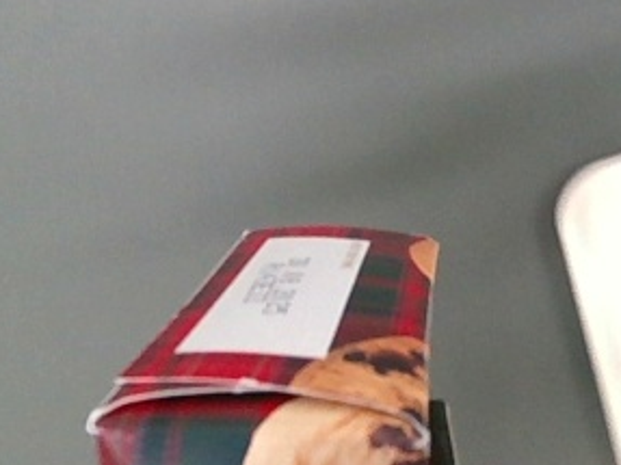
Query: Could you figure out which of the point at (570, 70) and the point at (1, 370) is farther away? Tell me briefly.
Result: The point at (1, 370) sits farther back.
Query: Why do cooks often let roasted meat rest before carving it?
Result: Resting helps the meat hold on to more of its juices when it is cut.
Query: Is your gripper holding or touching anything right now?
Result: I can't tell, because no gripper fingers are clearly visible in my view.
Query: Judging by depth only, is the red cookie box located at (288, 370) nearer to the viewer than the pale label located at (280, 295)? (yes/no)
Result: Yes
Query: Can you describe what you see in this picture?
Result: I see a red and green plaid box with cookies pictured on it and a white printed panel on one face, against a plain grey surface, with part of a white object at the right edge.
